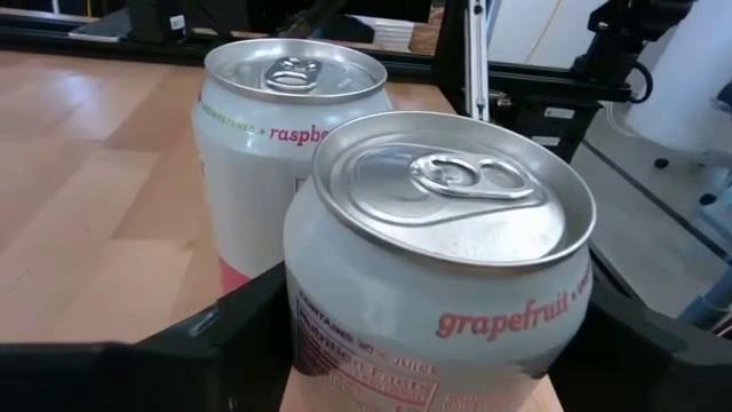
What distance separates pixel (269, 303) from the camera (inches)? ~3.0 inches
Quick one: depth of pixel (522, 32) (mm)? ~2631 millimetres
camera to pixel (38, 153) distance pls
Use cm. ~26.3 centimetres
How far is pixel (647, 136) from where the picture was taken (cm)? ~252.9 centimetres
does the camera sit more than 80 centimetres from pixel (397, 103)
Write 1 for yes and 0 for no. 0
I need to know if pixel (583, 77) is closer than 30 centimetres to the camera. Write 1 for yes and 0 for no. 0
